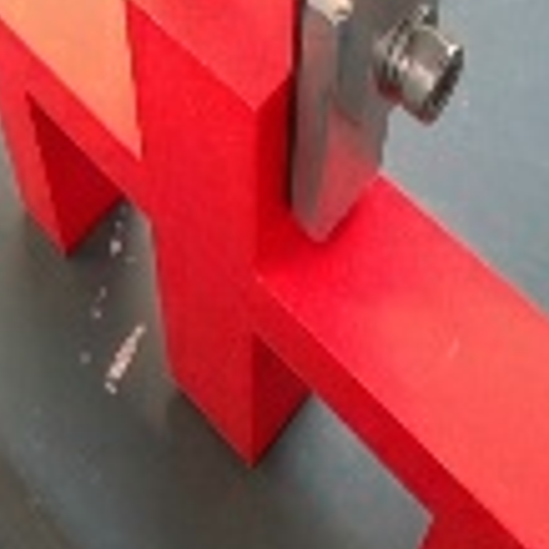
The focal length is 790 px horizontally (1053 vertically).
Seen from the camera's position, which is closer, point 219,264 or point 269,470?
point 219,264

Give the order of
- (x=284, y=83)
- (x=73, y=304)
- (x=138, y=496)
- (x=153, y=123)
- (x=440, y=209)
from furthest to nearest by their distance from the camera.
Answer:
(x=440, y=209)
(x=73, y=304)
(x=138, y=496)
(x=153, y=123)
(x=284, y=83)

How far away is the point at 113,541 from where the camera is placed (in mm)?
197

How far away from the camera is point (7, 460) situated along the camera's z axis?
0.203m

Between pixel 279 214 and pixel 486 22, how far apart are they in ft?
0.520

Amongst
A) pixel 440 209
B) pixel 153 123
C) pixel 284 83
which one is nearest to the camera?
pixel 284 83

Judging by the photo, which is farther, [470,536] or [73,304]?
[73,304]

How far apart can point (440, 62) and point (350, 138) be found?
2.0 centimetres

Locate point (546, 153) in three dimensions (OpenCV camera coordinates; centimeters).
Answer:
(8.6, -2.9, 25.6)

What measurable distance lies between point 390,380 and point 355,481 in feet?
0.235

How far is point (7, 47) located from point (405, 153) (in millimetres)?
125

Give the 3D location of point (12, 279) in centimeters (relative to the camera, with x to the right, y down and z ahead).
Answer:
(-7.7, 0.1, 22.5)

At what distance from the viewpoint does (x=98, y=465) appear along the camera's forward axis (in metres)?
0.205

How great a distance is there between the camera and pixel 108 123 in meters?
0.168

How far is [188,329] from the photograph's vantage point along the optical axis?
0.622 ft

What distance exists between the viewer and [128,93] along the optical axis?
0.171 metres

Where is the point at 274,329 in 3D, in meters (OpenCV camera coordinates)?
(0.000, 0.008, 0.156)

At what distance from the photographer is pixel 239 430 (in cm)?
19.8

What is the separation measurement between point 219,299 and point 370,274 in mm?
35

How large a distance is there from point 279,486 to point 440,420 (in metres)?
0.076

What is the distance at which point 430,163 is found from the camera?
25.2cm

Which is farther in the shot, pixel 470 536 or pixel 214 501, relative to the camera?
pixel 214 501

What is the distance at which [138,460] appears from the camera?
0.206 m
